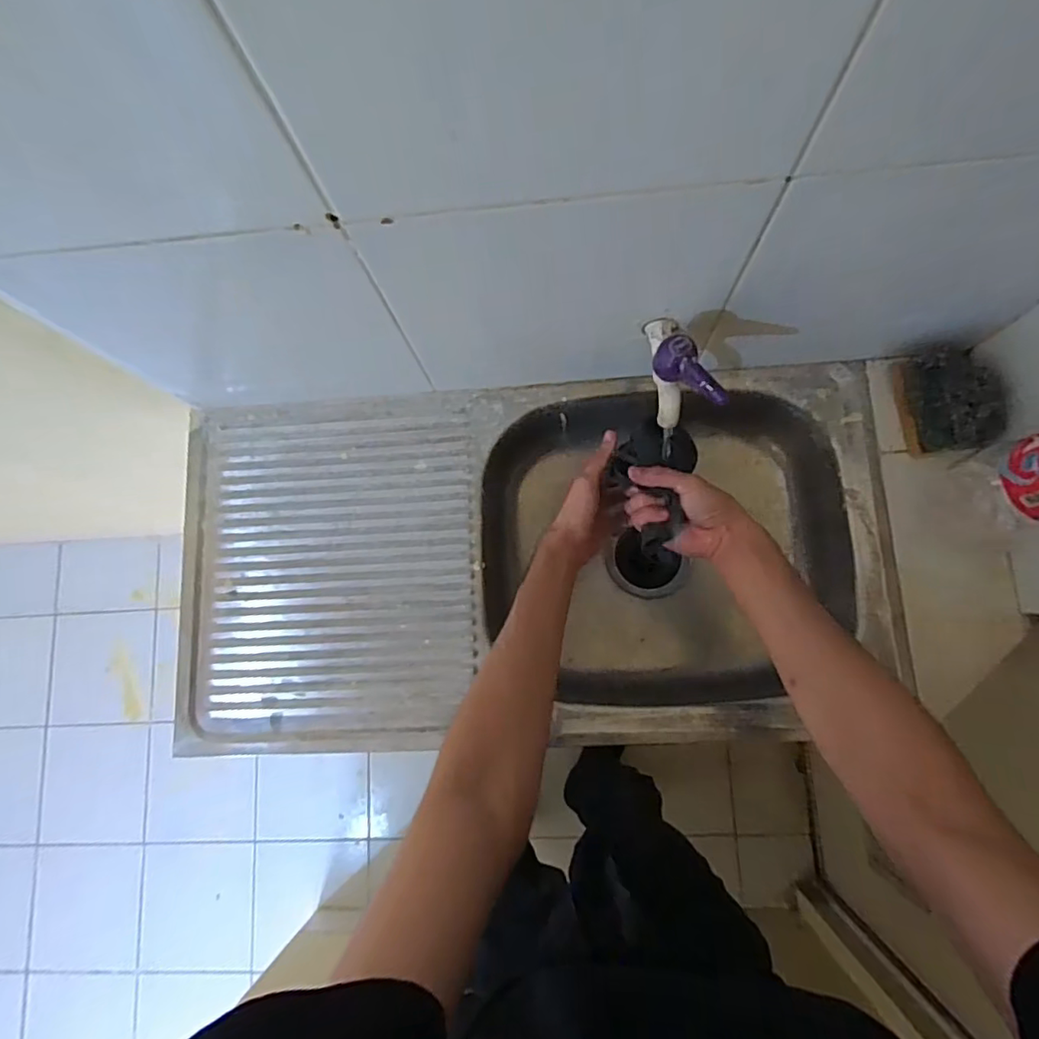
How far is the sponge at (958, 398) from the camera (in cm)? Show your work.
Edges: (895, 398), (1009, 398)
Real span ≈ 11.8 cm
Span in pixels = 1009 − 895 = 114 px
Focal length ≈ 570 px
Depth = focal length × real span ÷ span in pixels = 570 × 11.8 ÷ 114 = 59.0 cm
